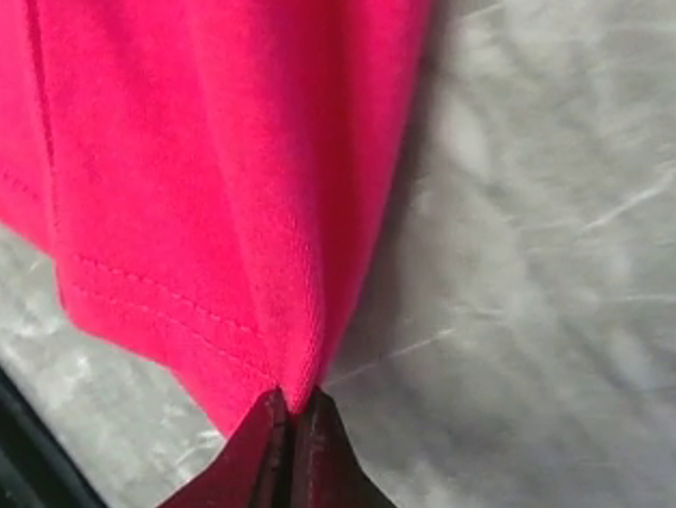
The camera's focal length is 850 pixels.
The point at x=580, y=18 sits 0.10 m from the camera.
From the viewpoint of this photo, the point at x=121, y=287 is 0.17 m away.
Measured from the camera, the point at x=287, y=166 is 0.12 m away.
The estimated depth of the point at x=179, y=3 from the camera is 0.13 m.
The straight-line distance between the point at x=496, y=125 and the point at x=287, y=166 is 0.03 m.
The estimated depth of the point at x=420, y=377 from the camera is 0.14 m.
